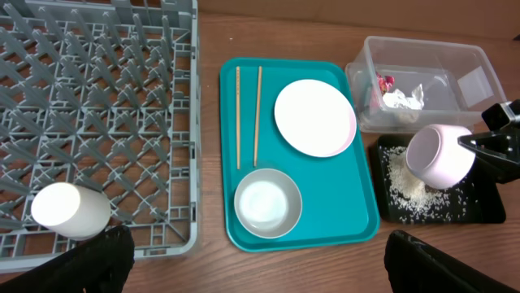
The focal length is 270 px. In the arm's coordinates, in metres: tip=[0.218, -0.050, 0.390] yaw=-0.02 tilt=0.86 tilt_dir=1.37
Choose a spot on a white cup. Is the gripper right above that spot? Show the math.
White cup: at (439, 159)
Spot straight below the gripper: (212, 251)
Error right in the image ≈ 0.347 m
Error up in the image ≈ 0.139 m
Image right, in the arm's axes = (cos(yaw), sin(yaw)) = (cos(-0.02), sin(-0.02)) = (1.000, -0.020)
Image up, in the arm's axes = (-sin(yaw), cos(yaw)) = (0.020, 1.000)
Move = error right × image right + error up × image up = 0.347 × (1.000, -0.020) + 0.139 × (0.020, 1.000) = (0.350, 0.132) m
Target = tip + move = (0.218, -0.050) + (0.350, 0.132) = (0.568, 0.082) m
Length of the move = √(0.350² + 0.132²) = 0.374 m
Lined up (within 0.02 m)? 0.374 ≥ 0.02, so no
